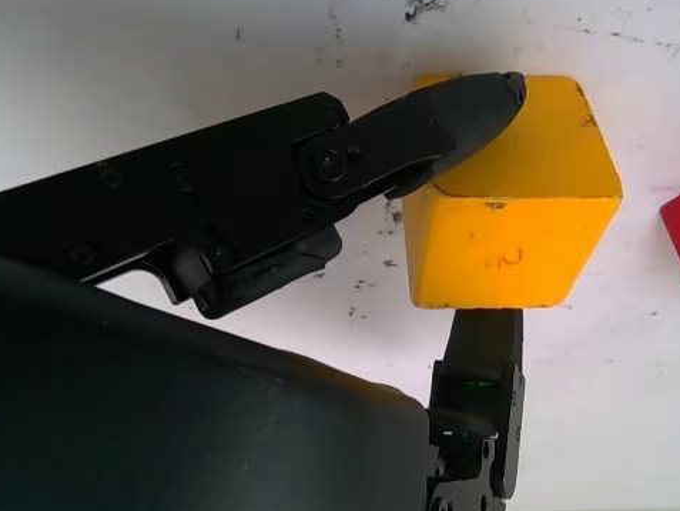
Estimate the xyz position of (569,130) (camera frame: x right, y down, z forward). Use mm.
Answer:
(55, -30, 130)

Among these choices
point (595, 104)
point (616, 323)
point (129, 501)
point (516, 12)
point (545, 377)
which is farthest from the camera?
point (545, 377)

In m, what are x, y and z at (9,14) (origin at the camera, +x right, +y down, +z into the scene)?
(-0.080, -0.058, 0.143)

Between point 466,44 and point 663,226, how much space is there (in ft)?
0.394

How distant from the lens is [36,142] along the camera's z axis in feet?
0.578

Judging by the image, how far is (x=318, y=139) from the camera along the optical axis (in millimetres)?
93

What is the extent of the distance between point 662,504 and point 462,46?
2.411 feet

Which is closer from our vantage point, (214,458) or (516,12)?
(214,458)

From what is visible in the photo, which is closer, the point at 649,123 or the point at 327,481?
the point at 327,481

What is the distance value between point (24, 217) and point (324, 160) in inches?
1.69

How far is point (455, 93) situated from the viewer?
4.25 inches

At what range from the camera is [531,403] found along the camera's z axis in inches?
14.33

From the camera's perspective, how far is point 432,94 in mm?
105

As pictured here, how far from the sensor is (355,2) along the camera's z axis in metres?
0.138

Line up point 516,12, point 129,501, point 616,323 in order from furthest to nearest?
point 616,323
point 516,12
point 129,501

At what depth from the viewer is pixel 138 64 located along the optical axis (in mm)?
154

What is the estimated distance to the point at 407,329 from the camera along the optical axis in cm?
27.4

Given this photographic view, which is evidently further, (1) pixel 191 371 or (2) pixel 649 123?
(2) pixel 649 123

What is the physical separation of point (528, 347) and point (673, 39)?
186 mm

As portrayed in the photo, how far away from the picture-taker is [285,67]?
0.153 meters

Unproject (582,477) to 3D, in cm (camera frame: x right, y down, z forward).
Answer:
(24.5, 22.4, 54.3)

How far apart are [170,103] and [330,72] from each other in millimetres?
47

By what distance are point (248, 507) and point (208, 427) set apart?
0.036 feet
